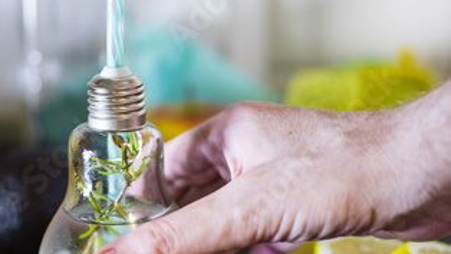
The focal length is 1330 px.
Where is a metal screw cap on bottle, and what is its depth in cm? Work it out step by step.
Pixel: (117, 101)
Opposite edges: (112, 69), (119, 129)
Span in the image = sqrt((119 - 112)^2 + (129 - 69)^2) = 60 px
Physical span ≈ 3.1 cm
Depth = focal length * physical span / span in the image = 1330 * 3.1 / 60 = 68.7 cm
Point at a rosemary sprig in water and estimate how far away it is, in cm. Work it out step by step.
Pixel: (118, 170)
Opposite edges: (91, 231), (135, 132)
Span in the image = sqrt((135 - 91)^2 + (231 - 132)^2) = 108 px
Physical span ≈ 5.6 cm
Depth = focal length * physical span / span in the image = 1330 * 5.6 / 108 = 69.0 cm
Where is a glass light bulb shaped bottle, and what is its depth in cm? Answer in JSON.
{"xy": [104, 218], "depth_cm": 68.5}
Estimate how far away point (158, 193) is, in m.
0.704
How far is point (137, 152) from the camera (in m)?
0.692
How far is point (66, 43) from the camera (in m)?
1.080
